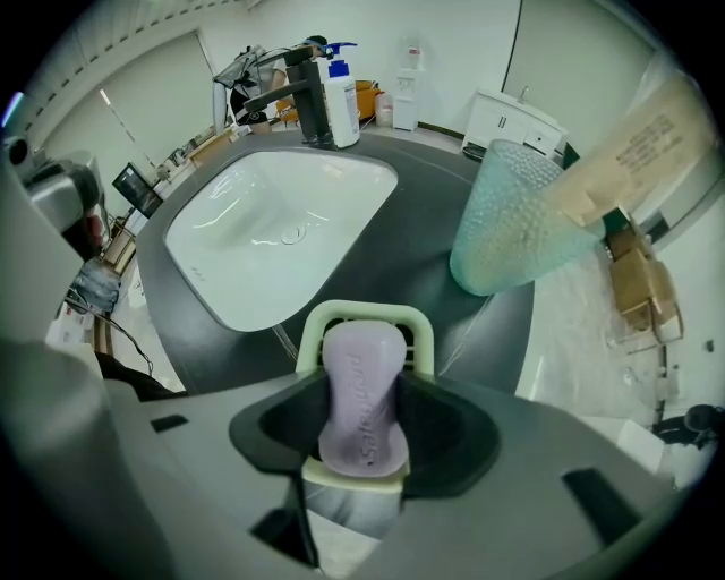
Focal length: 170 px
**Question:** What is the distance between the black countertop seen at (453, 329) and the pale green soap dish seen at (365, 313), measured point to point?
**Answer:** Straight line: 7 cm.

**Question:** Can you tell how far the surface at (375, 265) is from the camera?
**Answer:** Approximately 14 cm.

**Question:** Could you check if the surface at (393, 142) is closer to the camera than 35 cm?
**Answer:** Yes

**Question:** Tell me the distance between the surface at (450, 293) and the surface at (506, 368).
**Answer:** Looks like 7 cm.

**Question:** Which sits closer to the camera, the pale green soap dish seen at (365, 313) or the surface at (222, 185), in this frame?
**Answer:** Pretty sure it's the pale green soap dish seen at (365, 313).

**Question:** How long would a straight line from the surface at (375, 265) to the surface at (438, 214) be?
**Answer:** Somewhere around 9 cm.

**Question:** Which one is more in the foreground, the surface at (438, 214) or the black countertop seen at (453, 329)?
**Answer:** Pretty sure it's the black countertop seen at (453, 329).

